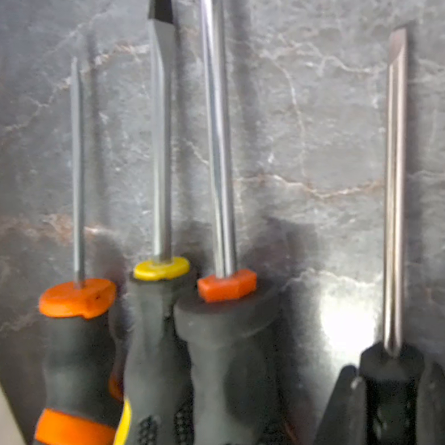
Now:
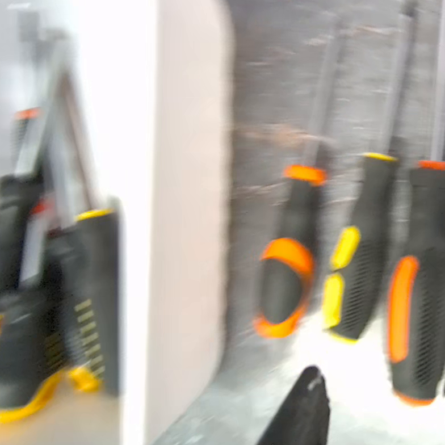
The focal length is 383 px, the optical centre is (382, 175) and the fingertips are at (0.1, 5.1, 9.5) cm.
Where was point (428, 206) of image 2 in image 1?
[211, 371]
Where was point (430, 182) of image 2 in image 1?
[209, 330]
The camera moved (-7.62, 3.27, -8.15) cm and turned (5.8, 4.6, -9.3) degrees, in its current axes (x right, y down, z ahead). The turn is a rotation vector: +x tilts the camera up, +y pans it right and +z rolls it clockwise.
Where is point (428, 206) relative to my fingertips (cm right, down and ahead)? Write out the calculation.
In image 1: (211, 371)
Lens distortion: small
Without the rotation = (211, 371) rotated by (-5.8, -4.6, 9.3) degrees = (125, 396)
Shift in x = 125 - 428 = -303 px
Pixels from centre = 125 - 382 = -257 px
Depth = (focal length · move right - pixels from centre · move ahead) / shift = (383 · (-7.62) - (-257) · (-8.15)) / (-303) = (-2918.46 - 2094.55) / (-303) = -5013.01 / (-303) = 16.5 cm
Right of the camera = (x - centre x) · depth / focal length = (428 - 382) · 16.5 / 383 = 2.0 cm
Down from the camera = (y - centre y) · depth / focal length = (206 - 175) · 16.5 / 383 = 1.3 cm
Offset = (right, down, depth) - fingertips = (2.0, 1.3, 16.5) - (0.1, 5.1, 9.5) = (1.9, -3.8, 7.0) cm
Is that point where the fingertips would close? no
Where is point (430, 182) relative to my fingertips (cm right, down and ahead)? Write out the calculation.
In image 1: (209, 330)
Lens distortion: small
Without the rotation = (209, 330) rotated by (-5.8, -4.6, 9.3) degrees = (133, 349)
Shift in x = 133 - 430 = -297 px
Pixels from centre = 133 - 382 = -249 px
Depth = (focal length · move right - pixels from centre · move ahead) / shift = (383 · (-7.62) - (-249) · (-8.15)) / (-297) = (-2918.46 - 2029.35) / (-297) = -4947.81 / (-297) = 16.7 cm
Right of the camera = (x - centre x) · depth / focal length = (430 - 382) · 16.7 / 383 = 2.1 cm
Down from the camera = (y - centre y) · depth / focal length = (182 - 175) · 16.7 / 383 = 0.3 cm
Offset = (right, down, depth) - fingertips = (2.1, 0.3, 16.7) - (0.1, 5.1, 9.5) = (2.0, -4.8, 7.2) cm
Is that point where the fingertips would close? no
